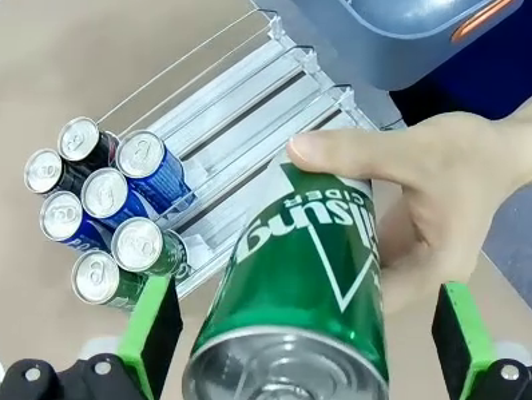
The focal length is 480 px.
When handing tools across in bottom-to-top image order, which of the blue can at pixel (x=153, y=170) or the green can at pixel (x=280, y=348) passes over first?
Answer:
The green can.
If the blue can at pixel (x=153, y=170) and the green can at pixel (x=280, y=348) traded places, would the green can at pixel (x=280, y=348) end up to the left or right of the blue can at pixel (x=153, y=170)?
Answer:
Left.
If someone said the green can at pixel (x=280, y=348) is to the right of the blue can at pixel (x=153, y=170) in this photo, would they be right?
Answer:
Yes.
